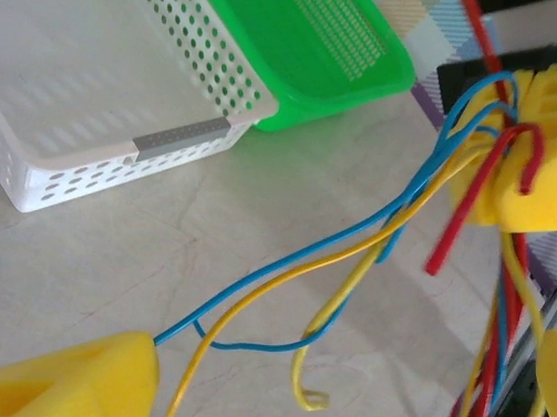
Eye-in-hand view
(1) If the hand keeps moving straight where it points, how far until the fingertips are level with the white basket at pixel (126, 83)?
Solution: Around 33.6 cm
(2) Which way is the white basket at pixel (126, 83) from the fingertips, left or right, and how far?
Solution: 20.1 cm to the left
